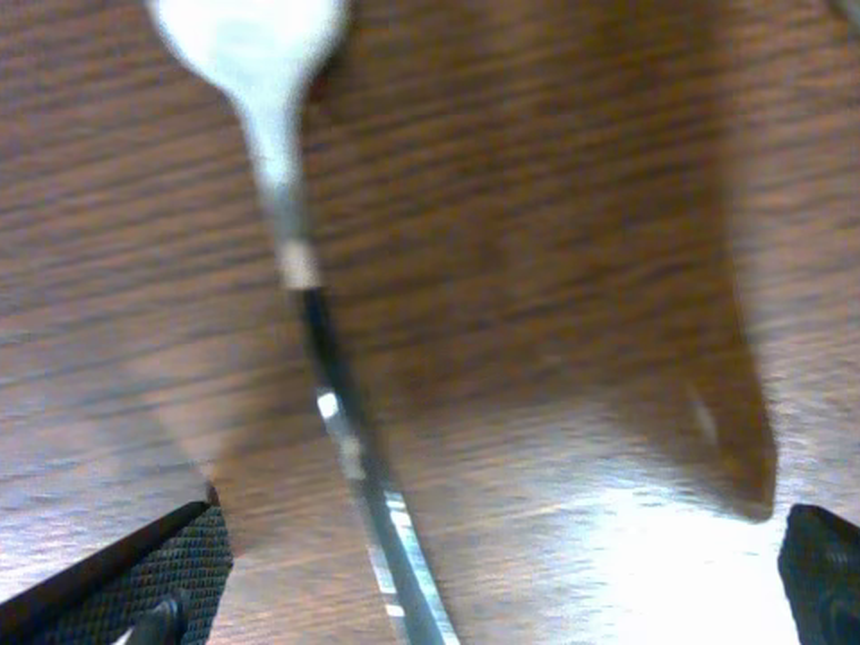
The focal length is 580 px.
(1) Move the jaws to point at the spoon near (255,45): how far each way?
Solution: 3 cm left and 7 cm up to line up with the spoon near (255,45).
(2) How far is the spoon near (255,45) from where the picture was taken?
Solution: About 8 cm.
